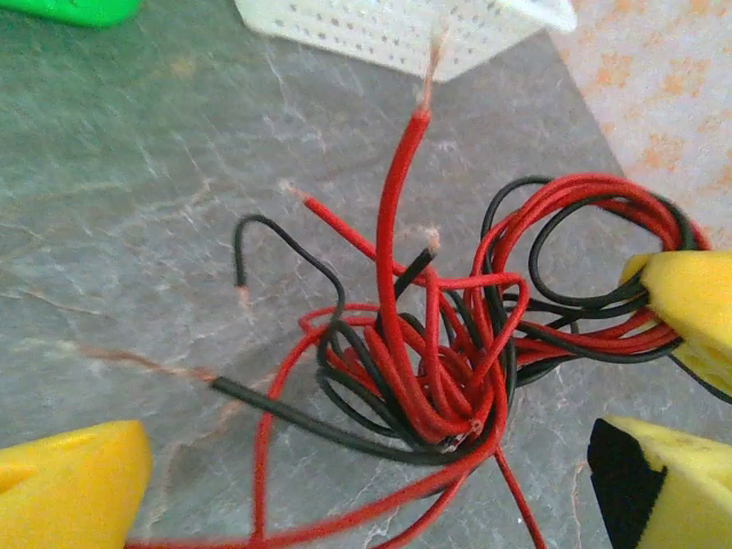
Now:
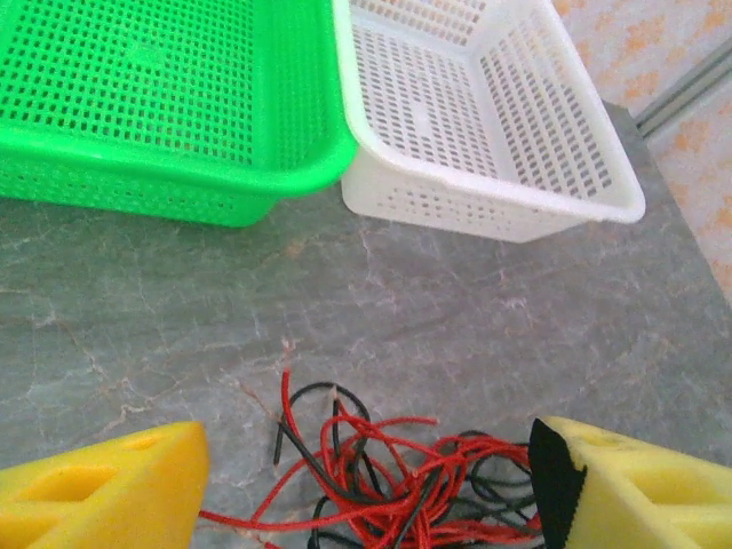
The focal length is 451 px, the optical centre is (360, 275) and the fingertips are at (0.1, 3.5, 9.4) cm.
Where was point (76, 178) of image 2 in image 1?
out of view
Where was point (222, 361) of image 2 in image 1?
[105, 207]
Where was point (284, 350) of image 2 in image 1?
[194, 192]
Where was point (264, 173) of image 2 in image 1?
out of view
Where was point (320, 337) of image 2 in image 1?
[240, 177]
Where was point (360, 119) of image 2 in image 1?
out of view
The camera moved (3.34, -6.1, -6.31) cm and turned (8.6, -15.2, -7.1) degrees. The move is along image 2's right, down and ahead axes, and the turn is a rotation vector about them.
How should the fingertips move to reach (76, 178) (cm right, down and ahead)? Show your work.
Match in image 1: out of view, so can't triangulate
Estimated depth ≈ 23.5 cm
Right of the camera ≈ -15.0 cm
Down from the camera ≈ -5.1 cm
Offset = (right, down, depth) − fingertips = (-15.0, -5.1, 23.5) − (0.1, 3.5, 9.4) = (-15.1, -8.6, 14.1) cm
Would closing now pinch that exact spot? no
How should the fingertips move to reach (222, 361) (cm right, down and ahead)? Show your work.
Match in image 1: (105, 207)
Lens distortion: small
With the camera's turn undone = (105, 207) rotated by (-8.6, 15.2, 7.1) degrees = (252, 258)
Shift in y = 258 − 361 = -103 px
Pixels from centre = 258 − 275 = -17 px
Depth = (focal length × move down − pixels from centre × move ahead) / shift = (451 × (-6.1) − (-17) × (-6.31)) / (-103) = (-2751.1 − 107.27) / (-103) = -2858.37 / (-103) = 27.8 cm
Right of the camera = (x − centre x) × depth / focal length = (222 − 360) × 27.8 / 451 = -8.5 cm
Down from the camera = (y − centre y) × depth / focal length = (361 − 275) × 27.8 / 451 = 5.3 cm
Offset = (right, down, depth) − fingertips = (-8.5, 5.3, 27.8) − (0.1, 3.5, 9.4) = (-8.6, 1.8, 18.4) cm
Would closing now pinch that exact spot? no
